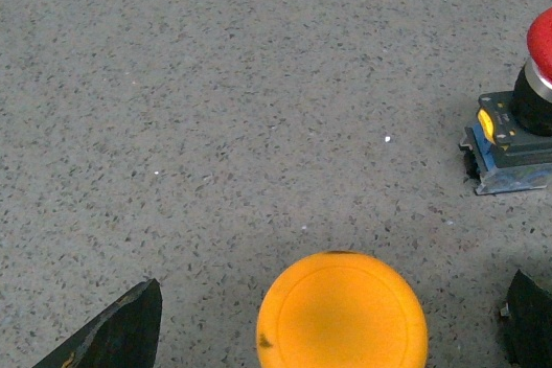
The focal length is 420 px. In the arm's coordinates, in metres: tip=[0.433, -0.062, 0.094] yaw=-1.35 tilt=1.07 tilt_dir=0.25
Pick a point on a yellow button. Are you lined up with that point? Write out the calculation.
Yellow button: pixel (341, 339)
Spot straight below the gripper: (331, 277)
Offset right in the picture ≈ 0.001 m
Offset up in the picture ≈ -0.017 m
Picture right, in the arm's axes = (cos(yaw), sin(yaw)) = (cos(-1.35), sin(-1.35)) = (0.219, -0.976)
Picture up, in the arm's axes = (-sin(yaw), cos(yaw)) = (0.976, 0.219)
Move = offset right · picture right + offset up · picture up = 0.001 · (0.219, -0.976) + (-0.017) · (0.976, 0.219) = (-0.016, -0.005) m
Target = tip + move = (0.433, -0.062) + (-0.016, -0.005) = (0.417, -0.067) m
Length of the move = √((-0.016)² + (-0.005)²) = 0.017 m
Lined up (within 0.02 m)? 0.017 < 0.02, so yes
